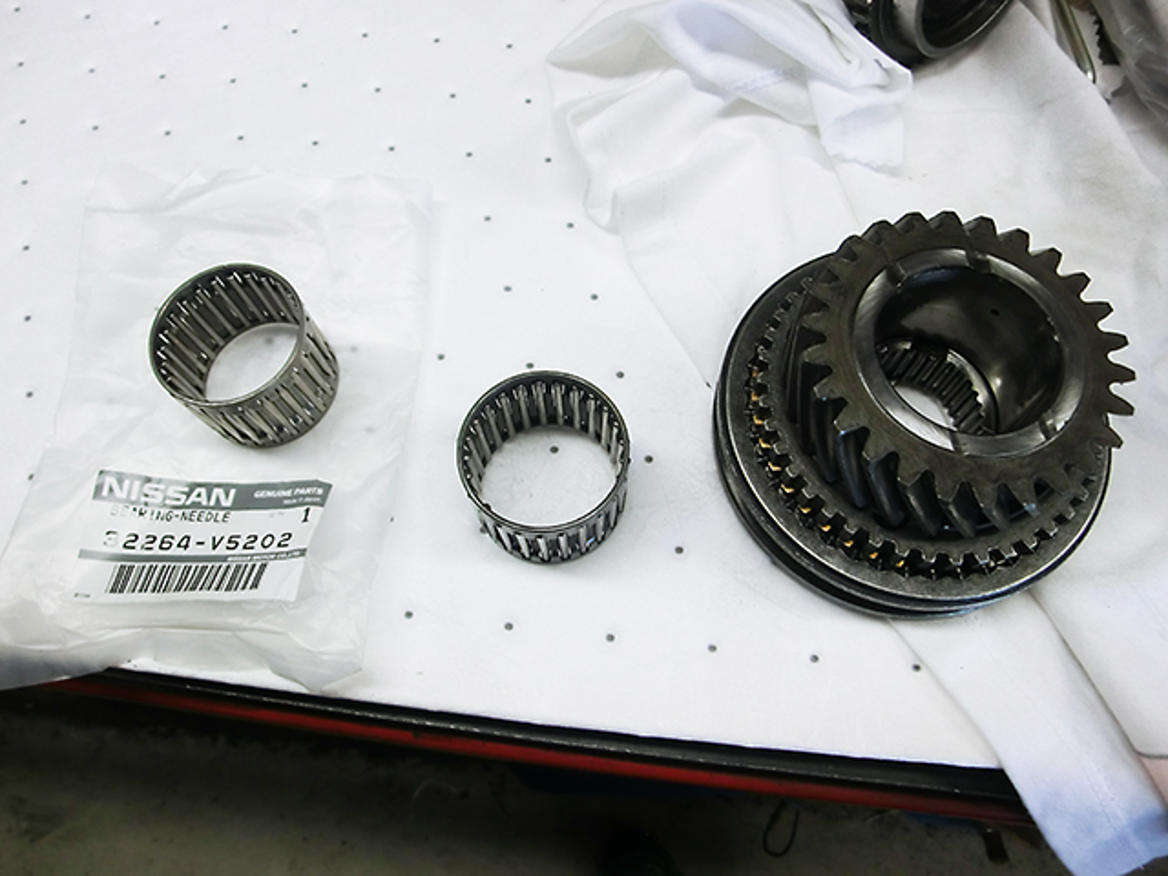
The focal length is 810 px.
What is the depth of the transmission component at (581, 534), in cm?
21.1
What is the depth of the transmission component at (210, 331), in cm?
23.0
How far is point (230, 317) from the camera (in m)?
0.215
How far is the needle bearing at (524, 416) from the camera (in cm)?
21.1
